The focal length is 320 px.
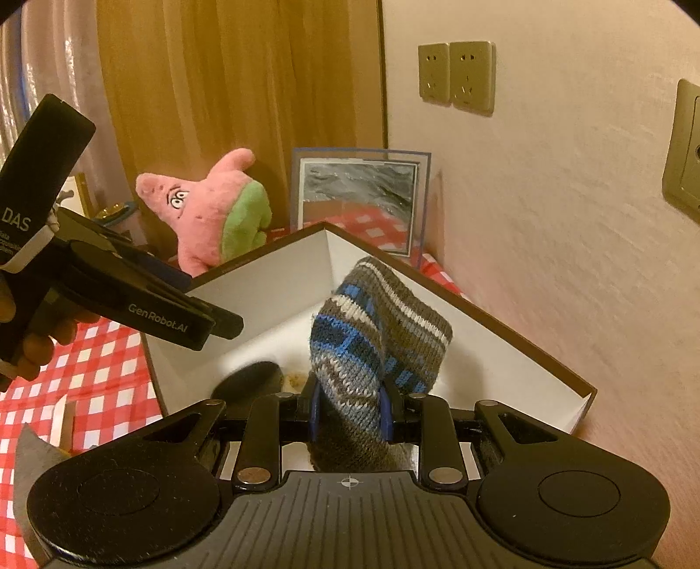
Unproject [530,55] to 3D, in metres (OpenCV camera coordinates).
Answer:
(0.170, -0.232, 0.205)

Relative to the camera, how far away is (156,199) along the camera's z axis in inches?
18.34

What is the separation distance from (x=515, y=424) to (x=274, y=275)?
1.105 feet

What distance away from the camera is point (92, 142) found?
93.7 cm

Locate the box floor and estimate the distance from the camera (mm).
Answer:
[467, 394], 303 mm

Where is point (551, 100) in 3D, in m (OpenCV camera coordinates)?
(0.181, -0.181, 0.210)

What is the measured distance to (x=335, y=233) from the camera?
381 mm

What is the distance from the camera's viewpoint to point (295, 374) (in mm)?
340

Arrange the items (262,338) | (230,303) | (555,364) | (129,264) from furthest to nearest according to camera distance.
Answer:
(262,338), (230,303), (555,364), (129,264)

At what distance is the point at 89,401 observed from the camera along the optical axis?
33.4 cm

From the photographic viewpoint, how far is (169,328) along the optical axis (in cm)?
15.4

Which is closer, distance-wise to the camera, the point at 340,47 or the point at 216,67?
the point at 216,67

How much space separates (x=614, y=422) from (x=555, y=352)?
4.05 inches

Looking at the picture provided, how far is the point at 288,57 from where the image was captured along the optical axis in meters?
0.435

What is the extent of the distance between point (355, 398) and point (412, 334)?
4.0cm

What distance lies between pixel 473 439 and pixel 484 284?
0.359m

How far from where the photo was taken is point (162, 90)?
400 mm

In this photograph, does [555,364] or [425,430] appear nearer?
[425,430]
